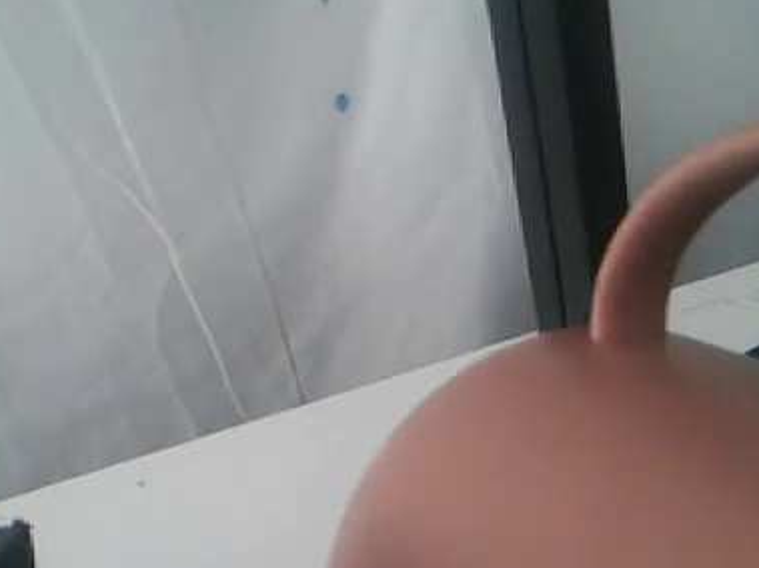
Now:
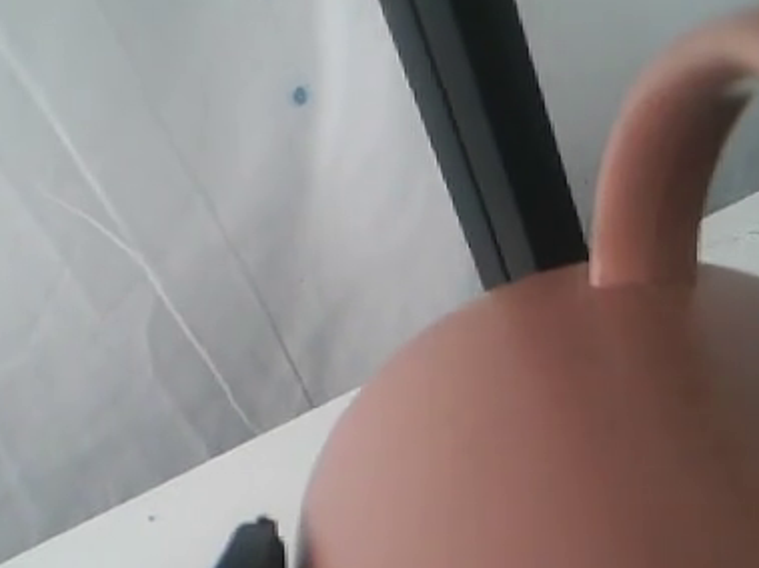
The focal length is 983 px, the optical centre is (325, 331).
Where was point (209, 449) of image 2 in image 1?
[198, 427]
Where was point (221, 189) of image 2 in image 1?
[252, 179]
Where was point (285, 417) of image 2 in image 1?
[276, 409]
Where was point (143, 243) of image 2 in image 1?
[169, 219]
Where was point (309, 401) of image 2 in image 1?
[301, 395]
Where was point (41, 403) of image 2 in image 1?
[43, 358]
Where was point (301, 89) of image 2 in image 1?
[343, 96]
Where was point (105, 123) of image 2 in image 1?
[153, 97]
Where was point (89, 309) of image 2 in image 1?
[105, 274]
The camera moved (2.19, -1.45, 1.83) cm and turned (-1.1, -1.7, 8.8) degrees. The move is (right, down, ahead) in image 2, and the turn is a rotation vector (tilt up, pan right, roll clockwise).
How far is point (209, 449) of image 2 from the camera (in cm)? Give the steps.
Same point in image 1: (198, 427)
Lens distortion: small
With the camera's turn undone = (198, 427) rotated by (1.1, 1.7, -8.8) degrees = (242, 424)
Shift in x = 242 - 209 = 33 px
Pixels from centre = 242 - 325 = -83 px
Depth = (focal length * move right - pixels from centre * move ahead) / shift = (983 * 2.19 - (-83) * 1.83) / 33 = (2152.77 - (-151.89)) / 33 = 2304.66 / 33 = 69.8 cm
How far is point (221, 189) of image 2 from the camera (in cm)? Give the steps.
Same point in image 1: (252, 179)
Lens distortion: small
With the camera's turn undone = (252, 179) rotated by (1.1, 1.7, -8.8) degrees = (257, 171)
Shift in x = 257 - 221 = 36 px
Pixels from centre = 257 - 325 = -68 px
Depth = (focal length * move right - pixels from centre * move ahead) / shift = (983 * 2.19 - (-68) * 1.83) / 36 = (2152.77 - (-124.44)) / 36 = 2277.21 / 36 = 63.3 cm
